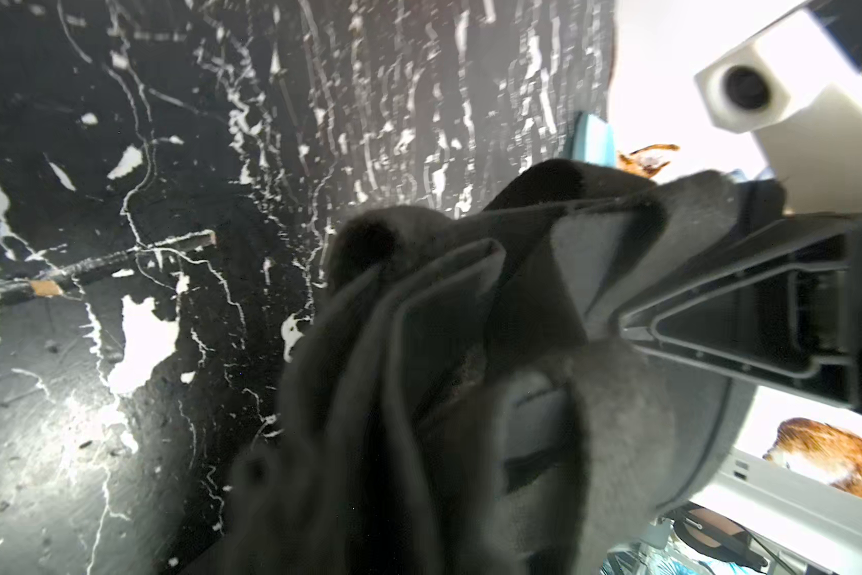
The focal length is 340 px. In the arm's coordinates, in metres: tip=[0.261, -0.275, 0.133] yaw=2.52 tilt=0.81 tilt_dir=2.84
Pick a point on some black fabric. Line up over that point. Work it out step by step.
Black fabric: pixel (402, 474)
Going straight down, the gripper lands at: (236, 323)
Offset right in the picture ≈ -0.020 m (measured in the arm's xy plane; from this camera angle, the point appears right of the landing spot)
Offset up in the picture ≈ 0.020 m (measured in the arm's xy plane; from this camera angle, the point appears below the landing spot)
Picture right, in the arm's axes = (cos(yaw), sin(yaw)) = (cos(2.52), sin(2.52)) = (-0.813, 0.582)
Picture up, in the arm's axes = (-sin(yaw), cos(yaw)) = (-0.582, -0.813)
Move = offset right · picture right + offset up · picture up = -0.020 · (-0.813, 0.582) + 0.020 · (-0.582, -0.813) = (0.005, -0.028) m
New position = tip + move = (0.261, -0.275) + (0.005, -0.028) = (0.266, -0.303) m
Distance to move = √(0.005² + (-0.028)²) = 0.028 m
Already lined up (within 0.02 m)? 0.028 ≥ 0.02, so no
